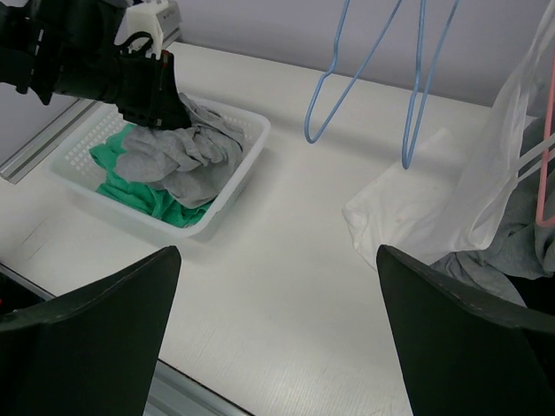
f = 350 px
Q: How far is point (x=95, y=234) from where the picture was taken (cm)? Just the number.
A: 63.3
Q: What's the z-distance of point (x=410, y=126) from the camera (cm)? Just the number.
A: 69.7
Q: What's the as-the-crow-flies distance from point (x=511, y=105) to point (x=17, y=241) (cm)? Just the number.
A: 82.1
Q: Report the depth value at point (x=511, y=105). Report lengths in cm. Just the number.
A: 39.7
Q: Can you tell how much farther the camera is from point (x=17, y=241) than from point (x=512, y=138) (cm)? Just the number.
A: 28.3
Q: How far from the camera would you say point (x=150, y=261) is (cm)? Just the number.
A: 12.1
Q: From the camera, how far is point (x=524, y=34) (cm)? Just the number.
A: 62.1
